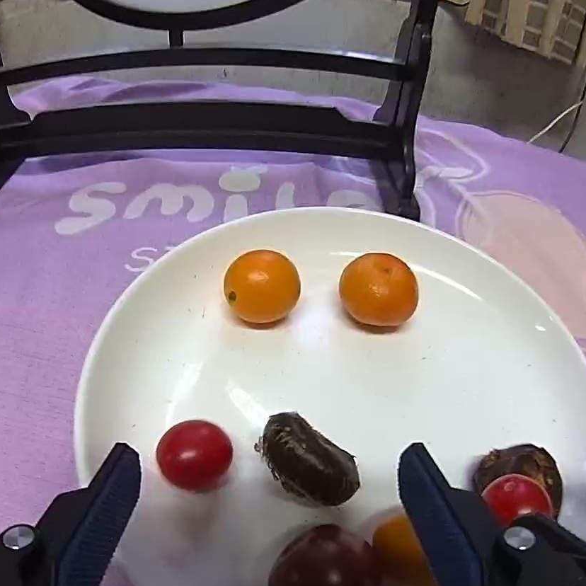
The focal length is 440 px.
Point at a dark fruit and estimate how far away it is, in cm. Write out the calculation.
Pixel: (309, 468)
Opposite edges: (262, 429), (351, 498)
Size in pixels = sqrt((351 - 262)^2 + (498 - 429)^2) = 113 px
Real size: about 4.5 cm
Distance from the camera = focal length * real size / size in pixels = 440 * 4.5 / 113 = 17.5 cm
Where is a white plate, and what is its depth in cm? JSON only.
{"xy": [148, 328], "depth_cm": 20.6}
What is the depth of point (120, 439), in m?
0.171
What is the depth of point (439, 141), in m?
0.381
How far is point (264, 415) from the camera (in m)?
0.200
